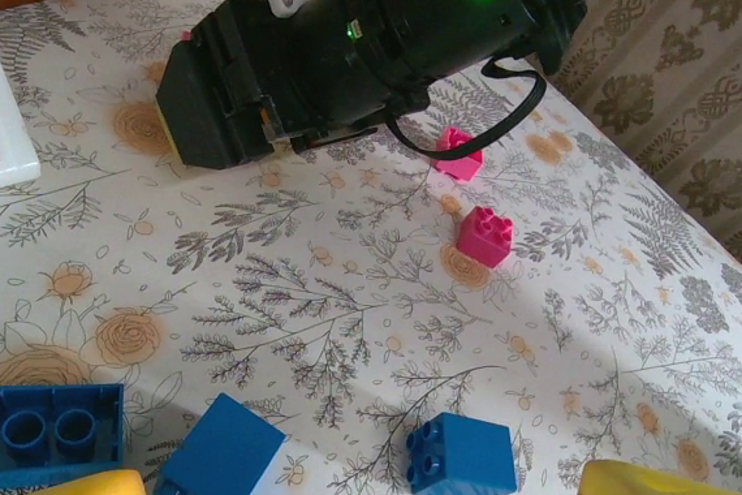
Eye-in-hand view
<question>In a coordinate system for this image where y increases upward, would the floral-printed table covering seen at 302,285 get a lower y value than the blue brick seen at 461,455?</question>
<answer>No.</answer>
<question>Suppose the camera were aimed squarely at the floral-printed table covering seen at 302,285. Which way, right or left, should it pan to center the blue brick seen at 461,455?</question>
<answer>Right.</answer>
<question>From the camera's spot, on which side of the blue brick seen at 461,455 should I tell someone to look for the floral-printed table covering seen at 302,285, right or left?</question>
<answer>Left.</answer>
